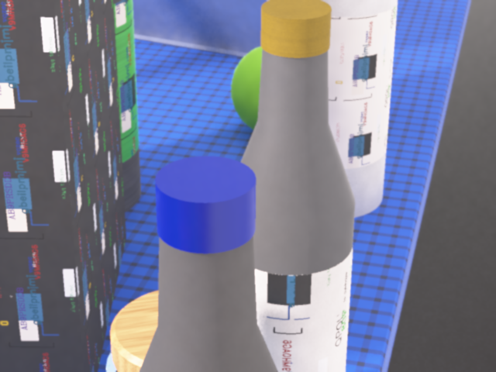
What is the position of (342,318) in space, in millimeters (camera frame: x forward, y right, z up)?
(515, 45, -64)

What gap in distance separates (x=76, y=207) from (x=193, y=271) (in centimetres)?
22.0

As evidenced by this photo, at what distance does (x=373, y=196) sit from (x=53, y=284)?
304mm

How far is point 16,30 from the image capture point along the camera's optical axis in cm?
47.0

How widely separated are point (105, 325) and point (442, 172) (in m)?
1.87

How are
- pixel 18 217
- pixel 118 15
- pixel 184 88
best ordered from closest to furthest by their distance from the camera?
pixel 18 217
pixel 118 15
pixel 184 88

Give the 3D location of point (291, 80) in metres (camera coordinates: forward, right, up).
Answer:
(0.458, 0.019, 0.045)

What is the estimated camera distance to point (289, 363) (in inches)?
20.09

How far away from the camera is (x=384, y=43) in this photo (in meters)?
0.71

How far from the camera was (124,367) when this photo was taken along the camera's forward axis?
43.8cm

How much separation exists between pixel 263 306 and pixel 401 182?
1.109ft

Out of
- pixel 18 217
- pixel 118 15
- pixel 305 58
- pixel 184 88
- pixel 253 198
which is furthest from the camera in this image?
pixel 184 88

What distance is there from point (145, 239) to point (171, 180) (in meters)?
0.42

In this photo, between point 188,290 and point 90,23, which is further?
point 90,23

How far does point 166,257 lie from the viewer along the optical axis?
0.32 m

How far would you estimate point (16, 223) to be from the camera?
51.6 cm

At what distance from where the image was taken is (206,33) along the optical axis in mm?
1026

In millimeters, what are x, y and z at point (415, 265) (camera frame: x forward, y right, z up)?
(2085, 325, -154)

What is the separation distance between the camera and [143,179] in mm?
814

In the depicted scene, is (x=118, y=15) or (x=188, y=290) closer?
(x=188, y=290)

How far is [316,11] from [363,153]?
11.69 inches

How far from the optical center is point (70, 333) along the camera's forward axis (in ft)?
1.79
